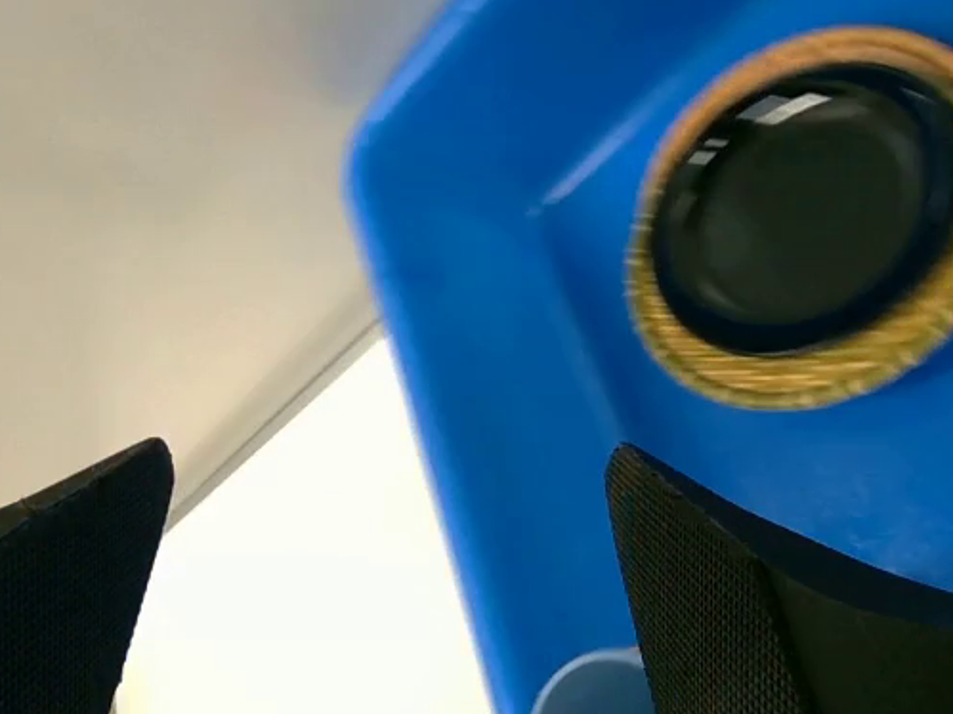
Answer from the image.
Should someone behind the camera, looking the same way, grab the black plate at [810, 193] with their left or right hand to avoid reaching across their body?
right
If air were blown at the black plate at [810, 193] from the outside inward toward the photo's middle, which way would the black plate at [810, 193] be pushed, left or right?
left
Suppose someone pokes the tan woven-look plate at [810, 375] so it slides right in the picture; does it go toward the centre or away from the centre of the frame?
away from the centre
